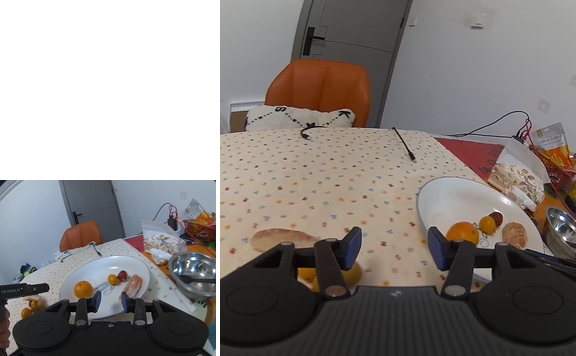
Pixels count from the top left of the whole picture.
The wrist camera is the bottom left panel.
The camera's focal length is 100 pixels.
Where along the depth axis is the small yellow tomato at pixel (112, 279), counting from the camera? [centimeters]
22.9
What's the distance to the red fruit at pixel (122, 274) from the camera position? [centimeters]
23.1
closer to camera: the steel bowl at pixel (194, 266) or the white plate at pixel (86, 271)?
steel bowl
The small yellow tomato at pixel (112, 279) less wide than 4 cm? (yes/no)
Yes
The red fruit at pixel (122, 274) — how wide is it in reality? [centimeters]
2.4
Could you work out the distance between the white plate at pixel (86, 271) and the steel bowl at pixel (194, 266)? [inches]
11.5
